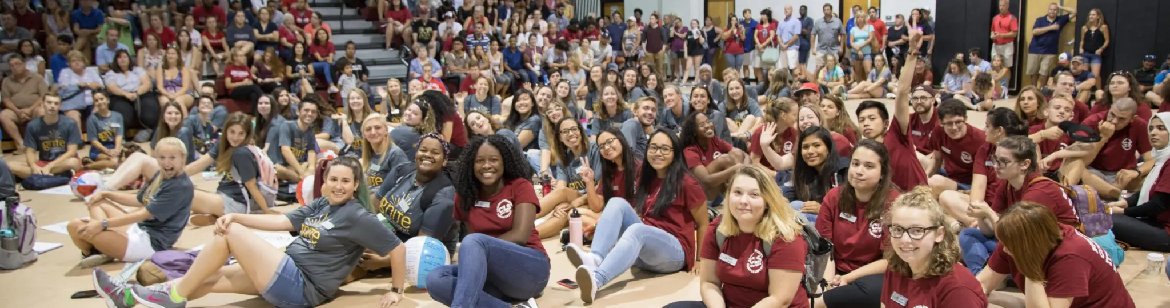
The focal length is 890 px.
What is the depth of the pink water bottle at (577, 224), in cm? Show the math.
Opposite edges: (575, 208), (576, 246)
Real size ≈ 21.6 cm
Size in the image = √((576 − 575)² + (246 − 208)²) = 38 px
Depth = focal length × real size ÷ size in the image = 890 × 21.6 ÷ 38 = 505.9 cm
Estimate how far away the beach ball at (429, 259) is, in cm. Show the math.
Opposite edges: (424, 236), (424, 288)
Real size ≈ 27.1 cm
Size in the image = 288 − 236 = 52 px
Depth = focal length × real size ÷ size in the image = 890 × 27.1 ÷ 52 = 463.8 cm
